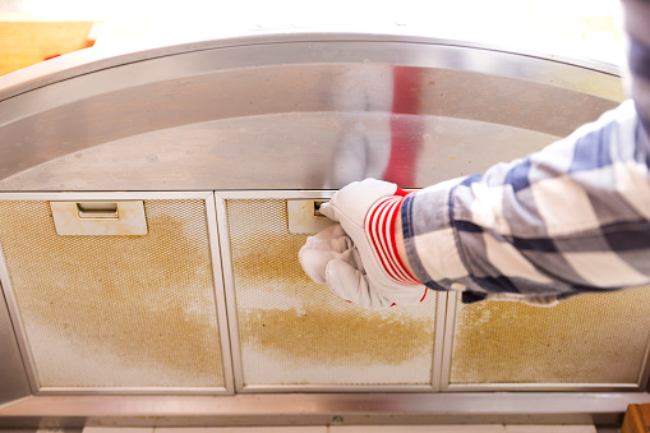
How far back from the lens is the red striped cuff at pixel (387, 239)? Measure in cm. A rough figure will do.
90 cm.
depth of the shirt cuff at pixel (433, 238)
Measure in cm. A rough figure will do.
83 cm.
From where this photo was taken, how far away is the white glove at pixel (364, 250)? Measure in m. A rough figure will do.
1.00 m.
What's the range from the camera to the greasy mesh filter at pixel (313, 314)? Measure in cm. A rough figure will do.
123 cm.
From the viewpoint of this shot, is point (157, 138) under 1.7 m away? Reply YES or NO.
YES.
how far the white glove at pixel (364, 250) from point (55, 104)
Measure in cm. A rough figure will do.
39 cm.
